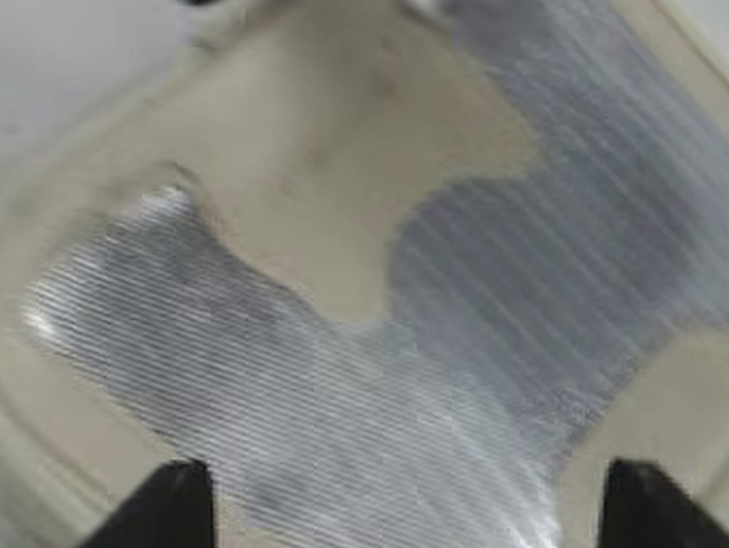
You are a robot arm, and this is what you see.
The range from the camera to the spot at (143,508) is 10.4 cm.
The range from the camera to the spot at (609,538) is 11.3 cm.
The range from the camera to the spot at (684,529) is 9.8 cm.
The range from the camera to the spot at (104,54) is 37.9 cm.
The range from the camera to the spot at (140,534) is 9.8 cm.
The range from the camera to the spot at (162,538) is 9.8 cm.
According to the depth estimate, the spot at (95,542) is 9.7 cm from the camera.
